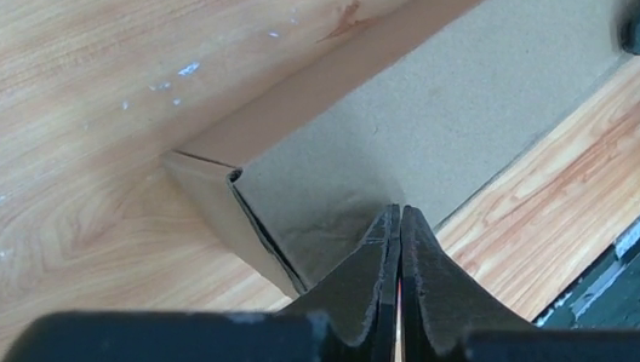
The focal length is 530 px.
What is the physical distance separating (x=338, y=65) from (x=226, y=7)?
58 millimetres

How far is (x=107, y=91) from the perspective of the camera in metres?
0.20

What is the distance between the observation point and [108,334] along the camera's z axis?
35 mm

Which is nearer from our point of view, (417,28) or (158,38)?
(417,28)

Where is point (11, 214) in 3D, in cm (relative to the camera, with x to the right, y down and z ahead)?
(-10.4, 1.1, 19.7)

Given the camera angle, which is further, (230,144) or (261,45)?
(261,45)

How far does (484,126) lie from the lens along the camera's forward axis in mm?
160

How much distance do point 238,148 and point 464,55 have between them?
73 mm

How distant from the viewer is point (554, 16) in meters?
0.17

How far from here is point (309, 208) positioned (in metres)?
0.14

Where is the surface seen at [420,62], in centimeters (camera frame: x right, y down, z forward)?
(2.9, -3.5, 14.9)

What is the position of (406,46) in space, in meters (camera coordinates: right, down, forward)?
(0.027, -0.042, 0.159)

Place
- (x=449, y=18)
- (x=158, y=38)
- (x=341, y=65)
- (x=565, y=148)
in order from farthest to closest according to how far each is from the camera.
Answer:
1. (x=565, y=148)
2. (x=158, y=38)
3. (x=341, y=65)
4. (x=449, y=18)

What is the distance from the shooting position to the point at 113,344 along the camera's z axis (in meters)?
0.04

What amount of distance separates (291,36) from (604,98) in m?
0.21

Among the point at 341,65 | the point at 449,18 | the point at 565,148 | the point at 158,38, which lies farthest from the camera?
the point at 565,148

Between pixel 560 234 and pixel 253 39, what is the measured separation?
0.21 meters

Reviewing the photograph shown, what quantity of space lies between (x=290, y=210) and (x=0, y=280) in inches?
4.68

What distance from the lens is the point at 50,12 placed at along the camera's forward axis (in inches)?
7.65

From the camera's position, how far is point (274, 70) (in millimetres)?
227

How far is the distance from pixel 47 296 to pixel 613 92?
322mm

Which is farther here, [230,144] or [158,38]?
[158,38]

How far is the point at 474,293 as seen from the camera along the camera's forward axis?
0.09 m
